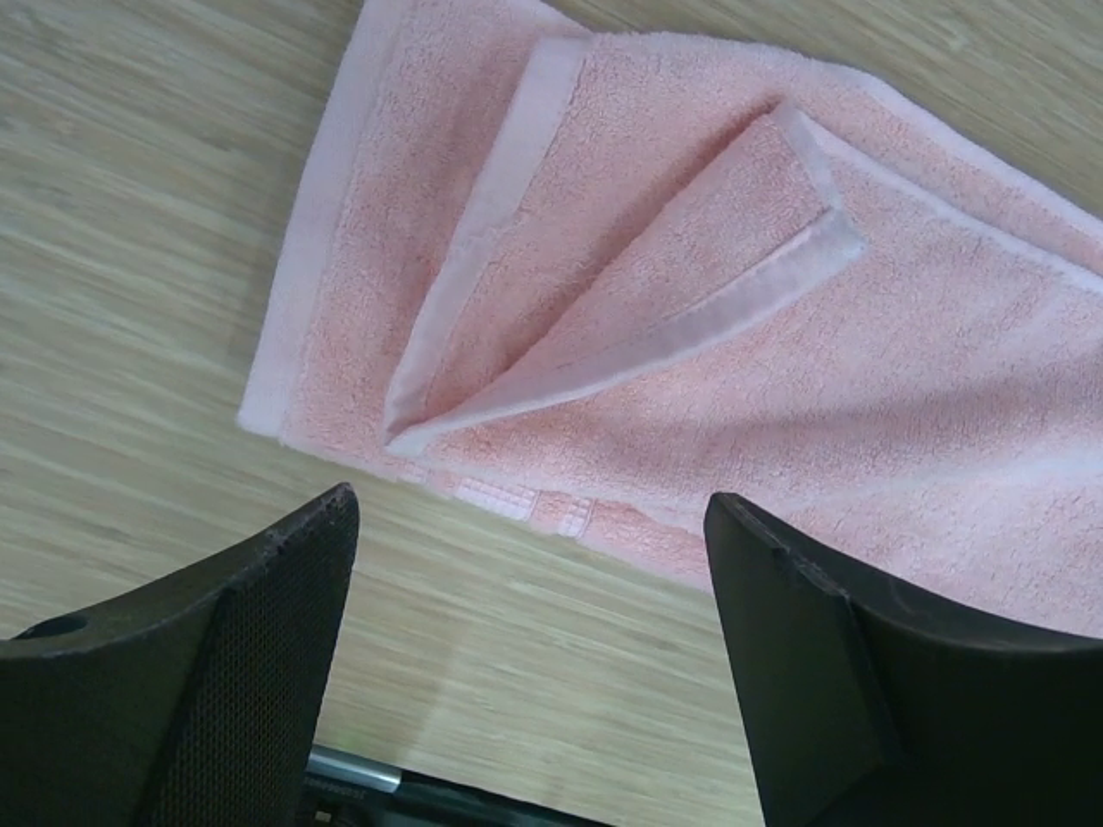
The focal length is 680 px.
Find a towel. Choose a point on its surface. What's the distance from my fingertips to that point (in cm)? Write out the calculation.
Where the fingertips would meet: pixel (537, 500), depth ≈ 14.9 cm
Towel: pixel (607, 279), depth ≈ 25.0 cm
Ahead = object depth - fingertip depth = 25.0 - 14.9 = 10.1 cm
Right of the fingertips ≈ 2.3 cm
Down from the fingertips ≈ -6.9 cm
Distance = √(ahead² + right² + down²) = √(10.1² + 2.3² + (-6.9)²) = 12.4 cm
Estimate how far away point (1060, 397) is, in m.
0.280
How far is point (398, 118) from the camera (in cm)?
22.8
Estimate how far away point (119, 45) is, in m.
0.215
